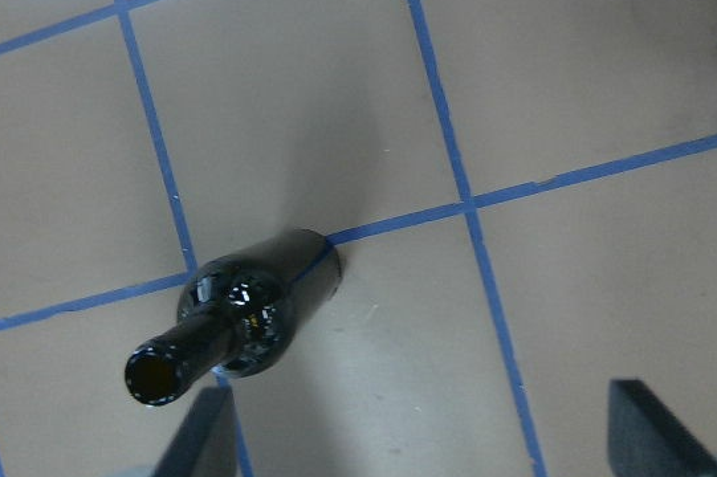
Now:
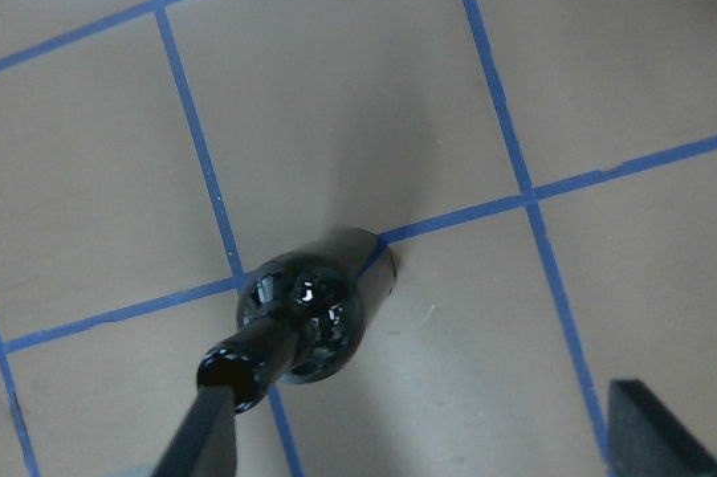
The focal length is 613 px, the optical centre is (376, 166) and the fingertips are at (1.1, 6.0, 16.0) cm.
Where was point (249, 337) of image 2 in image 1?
[179, 335]
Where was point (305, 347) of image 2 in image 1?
[236, 344]
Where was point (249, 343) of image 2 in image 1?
[176, 341]
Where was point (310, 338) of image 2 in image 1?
[241, 336]
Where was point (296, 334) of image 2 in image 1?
[229, 331]
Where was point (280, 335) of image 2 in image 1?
[213, 333]
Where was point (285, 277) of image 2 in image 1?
[223, 278]
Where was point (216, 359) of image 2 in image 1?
[142, 356]
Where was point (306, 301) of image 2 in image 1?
[241, 301]
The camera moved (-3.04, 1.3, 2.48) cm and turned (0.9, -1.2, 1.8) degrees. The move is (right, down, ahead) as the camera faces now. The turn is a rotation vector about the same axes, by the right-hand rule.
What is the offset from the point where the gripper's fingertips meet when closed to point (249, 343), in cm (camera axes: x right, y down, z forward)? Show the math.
Same point in image 1: (176, 341)
Lens distortion: small
Without the rotation = (176, 341) rotated by (-0.9, 1.2, -1.8) degrees = (195, 356)
Disparity in x = 195 - 249 = -54 px
Pixels from centre = 195 - 376 = -181 px
Depth = (focal length × move right - pixels from centre × move ahead) / disparity = (613 × (-3.04) - (-181) × 2.48) / (-54) = (-1863.52 - (-448.88)) / (-54) = -1414.64 / (-54) = 26.2 cm
Right of the camera = (x - centre x) × depth / focal length = (249 - 376) × 26.2 / 613 = -5.4 cm
Down from the camera = (y - centre y) × depth / focal length = (343 - 166) × 26.2 / 613 = 7.6 cm
From the fingertips = (right, down, depth) - fingertips = (-5.4, 7.6, 26.2) - (1.1, 6.0, 16.0) = (-6.5, 1.6, 10.2) cm
Between the fingers? no
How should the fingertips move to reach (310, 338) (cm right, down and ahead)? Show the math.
Same point in image 1: (241, 336)
Lens distortion: small
Without the rotation = (241, 336) rotated by (-0.9, 1.2, -1.8) degrees = (259, 350)
Disparity in x = 259 - 310 = -51 px
Pixels from centre = 259 - 376 = -117 px
Depth = (focal length × move right - pixels from centre × move ahead) / disparity = (613 × (-3.04) - (-117) × 2.48) / (-51) = (-1863.52 - (-290.16)) / (-51) = -1573.36 / (-51) = 30.9 cm
Right of the camera = (x - centre x) × depth / focal length = (310 - 376) × 30.9 / 613 = -3.3 cm
Down from the camera = (y - centre y) × depth / focal length = (338 - 166) × 30.9 / 613 = 8.7 cm
From the fingertips = (right, down, depth) - fingertips = (-3.3, 8.7, 30.9) - (1.1, 6.0, 16.0) = (-4.4, 2.7, 14.9) cm
Between the fingers? no
